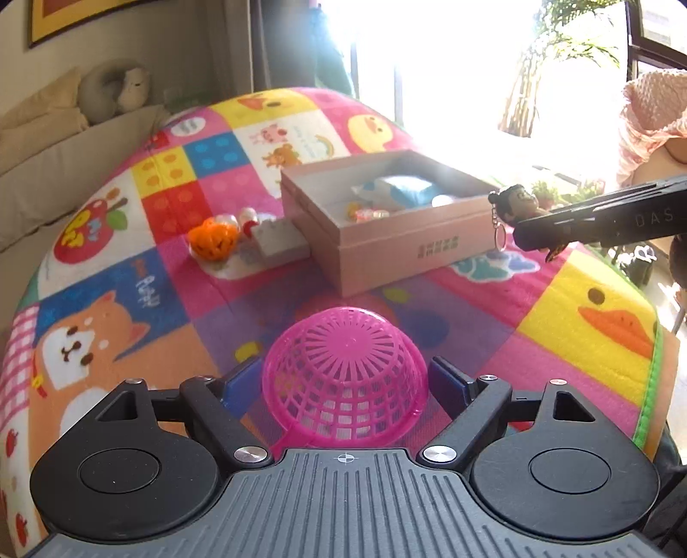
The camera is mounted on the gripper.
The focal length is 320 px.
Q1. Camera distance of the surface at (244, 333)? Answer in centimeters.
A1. Around 25.4 centimeters

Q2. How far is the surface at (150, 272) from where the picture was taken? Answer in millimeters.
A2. Around 339 millimeters

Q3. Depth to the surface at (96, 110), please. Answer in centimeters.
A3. Around 79.7 centimeters

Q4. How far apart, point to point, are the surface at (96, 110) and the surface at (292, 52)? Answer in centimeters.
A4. Around 79.8 centimeters

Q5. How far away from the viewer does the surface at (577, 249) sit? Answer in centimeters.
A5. Around 33.1 centimeters

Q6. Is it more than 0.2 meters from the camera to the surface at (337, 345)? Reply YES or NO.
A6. NO

